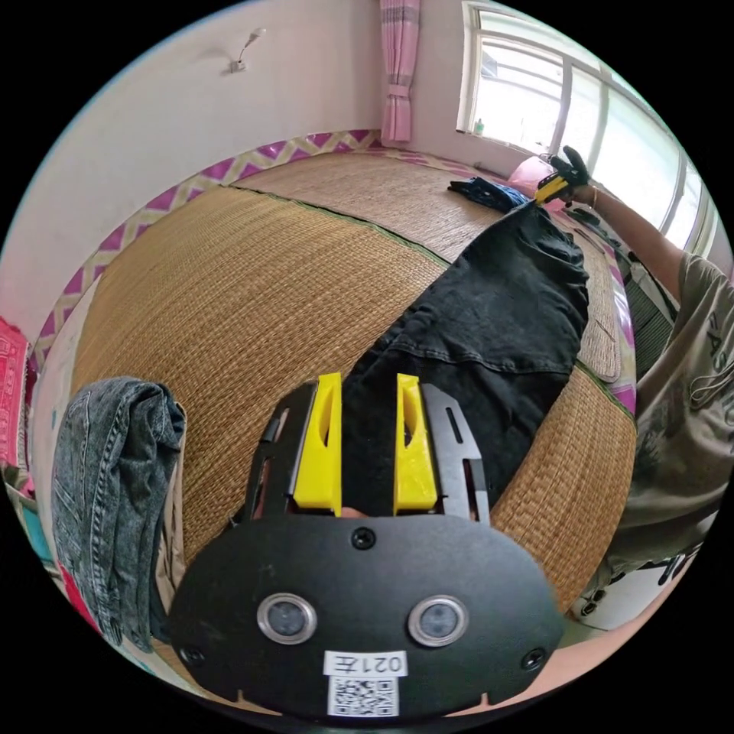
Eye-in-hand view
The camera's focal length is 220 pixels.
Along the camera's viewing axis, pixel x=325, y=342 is 0.29 metres out.
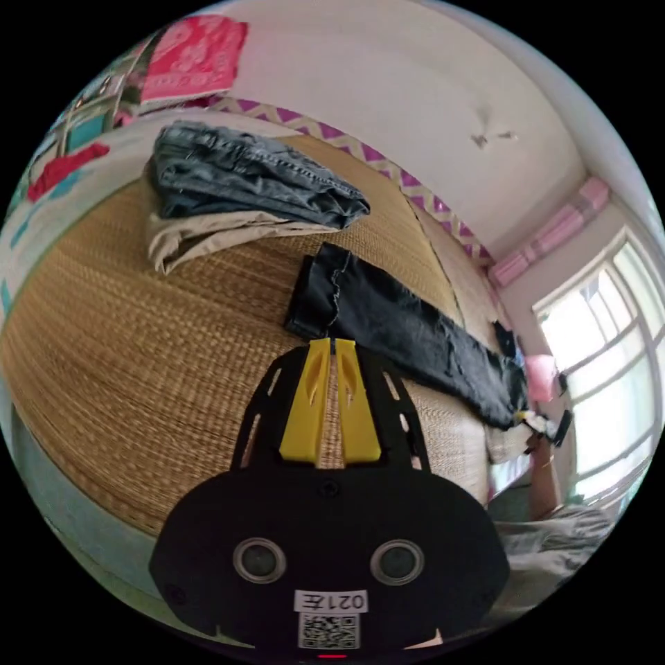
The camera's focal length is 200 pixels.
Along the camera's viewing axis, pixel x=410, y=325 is 0.40 metres out.
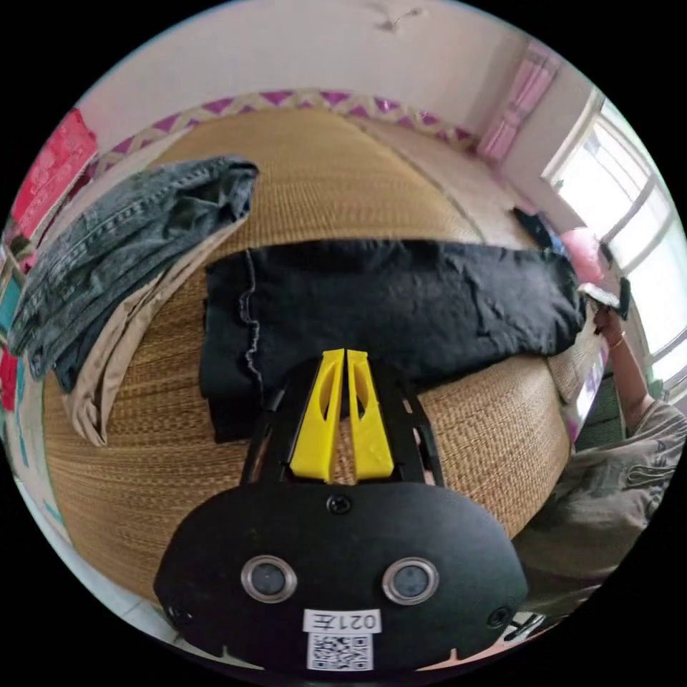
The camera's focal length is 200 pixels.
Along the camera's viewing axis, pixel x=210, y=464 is 0.16 metres out.
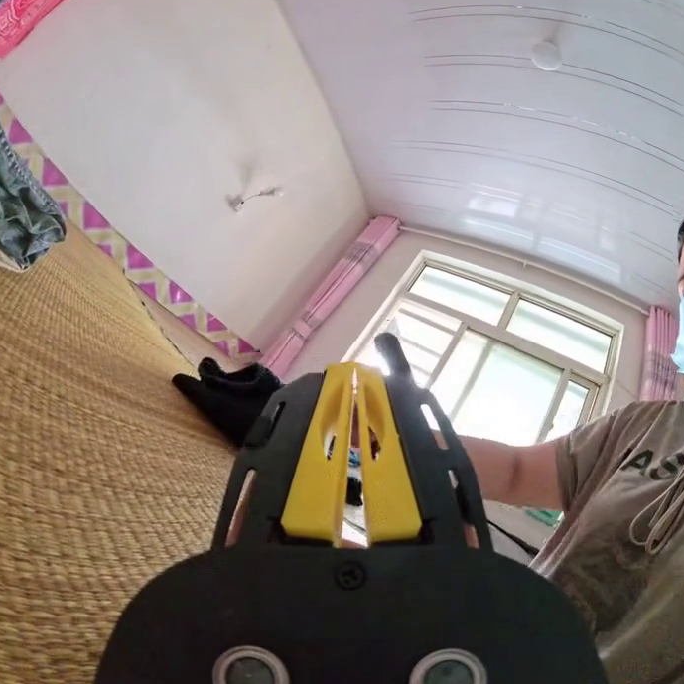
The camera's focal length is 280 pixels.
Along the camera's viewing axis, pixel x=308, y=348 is 2.75 metres out.
